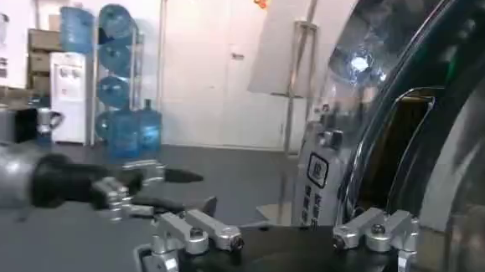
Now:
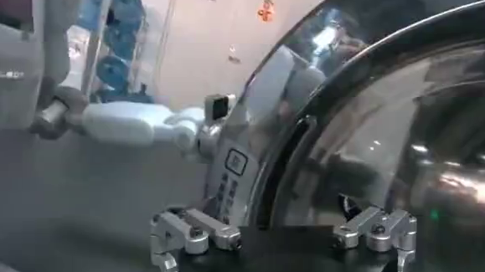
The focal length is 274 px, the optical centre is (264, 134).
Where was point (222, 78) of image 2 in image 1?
[228, 79]
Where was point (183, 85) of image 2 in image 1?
[189, 93]
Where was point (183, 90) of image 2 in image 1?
[190, 99]
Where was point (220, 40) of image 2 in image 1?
[220, 39]
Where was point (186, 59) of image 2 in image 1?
[187, 66]
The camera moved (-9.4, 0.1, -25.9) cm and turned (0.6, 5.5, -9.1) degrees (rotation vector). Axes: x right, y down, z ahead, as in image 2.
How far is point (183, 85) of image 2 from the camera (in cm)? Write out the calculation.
Same point in image 1: (189, 93)
Lens distortion: small
With the camera's turn undone = (189, 93) rotated by (-0.6, -5.5, 9.1) degrees = (168, 81)
Parallax in x = 168 - 183 = -15 px
Pixels from centre = 168 - 264 = -96 px
Depth = (focal length × move right - pixels from centre × move ahead) / parallax = (274 × (-9.4) - (-96) × (-25.9)) / (-15) = (-2575.6 - 2486.4) / (-15) = -5062 / (-15) = 337.5 cm
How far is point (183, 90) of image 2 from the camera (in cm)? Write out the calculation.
Same point in image 1: (190, 99)
Lens distortion: small
With the camera's turn undone = (190, 99) rotated by (-0.6, -5.5, 9.1) degrees = (168, 87)
Parallax in x = 168 - 183 = -15 px
Pixels from centre = 168 - 264 = -96 px
Depth = (focal length × move right - pixels from centre × move ahead) / parallax = (274 × (-9.4) - (-96) × (-25.9)) / (-15) = (-2575.6 - 2486.4) / (-15) = -5062 / (-15) = 337.5 cm
